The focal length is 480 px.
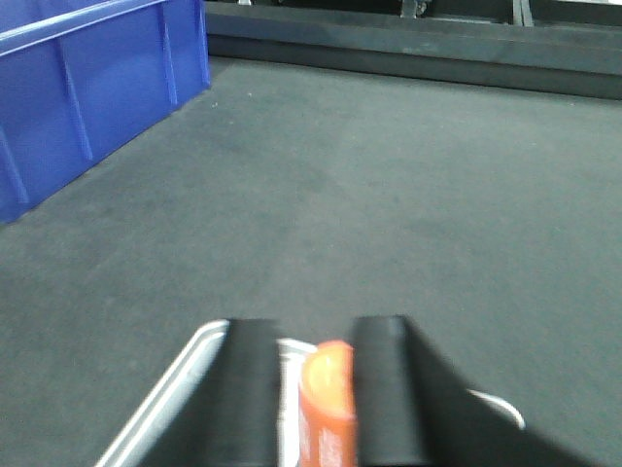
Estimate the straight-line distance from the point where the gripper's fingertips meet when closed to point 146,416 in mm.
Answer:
240

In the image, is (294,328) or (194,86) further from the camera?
(194,86)

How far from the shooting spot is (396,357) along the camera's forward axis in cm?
9.6

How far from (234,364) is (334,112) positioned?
0.684m

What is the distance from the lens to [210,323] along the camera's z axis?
0.374 metres

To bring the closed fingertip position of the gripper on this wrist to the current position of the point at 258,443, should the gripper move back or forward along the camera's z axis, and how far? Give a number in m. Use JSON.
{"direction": "back", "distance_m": 0.018}

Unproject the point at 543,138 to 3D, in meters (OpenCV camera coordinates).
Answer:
(0.321, -0.108, 0.668)

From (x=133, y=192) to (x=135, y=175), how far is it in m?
0.039

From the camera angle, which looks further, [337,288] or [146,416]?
[337,288]

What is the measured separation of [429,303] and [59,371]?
11.36 inches

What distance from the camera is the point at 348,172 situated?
1.947 ft

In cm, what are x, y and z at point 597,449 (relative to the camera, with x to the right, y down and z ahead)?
(17.8, 14.5, 30.2)

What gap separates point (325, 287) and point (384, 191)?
17.9 cm

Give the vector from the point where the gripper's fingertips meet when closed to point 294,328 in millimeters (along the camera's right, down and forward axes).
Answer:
(-13, 59, 264)

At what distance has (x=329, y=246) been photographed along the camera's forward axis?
1.546ft

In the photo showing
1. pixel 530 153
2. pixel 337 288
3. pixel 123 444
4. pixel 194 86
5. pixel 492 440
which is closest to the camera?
pixel 492 440

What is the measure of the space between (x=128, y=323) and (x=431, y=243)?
0.284m

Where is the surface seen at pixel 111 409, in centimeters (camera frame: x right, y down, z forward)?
(-13.3, 12.8, 32.3)

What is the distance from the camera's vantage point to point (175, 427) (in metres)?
0.078

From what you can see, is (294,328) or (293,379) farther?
(294,328)

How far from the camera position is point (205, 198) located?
54.0cm

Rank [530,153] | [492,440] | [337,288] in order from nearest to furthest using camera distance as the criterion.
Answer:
[492,440]
[337,288]
[530,153]

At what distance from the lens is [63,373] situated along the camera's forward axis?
0.345 metres

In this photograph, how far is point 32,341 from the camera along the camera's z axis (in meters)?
0.369

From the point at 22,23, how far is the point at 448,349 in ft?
2.829

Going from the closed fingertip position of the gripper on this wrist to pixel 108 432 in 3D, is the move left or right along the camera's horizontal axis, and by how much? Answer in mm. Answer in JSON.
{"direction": "left", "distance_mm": 129}

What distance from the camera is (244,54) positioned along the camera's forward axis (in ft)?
3.151
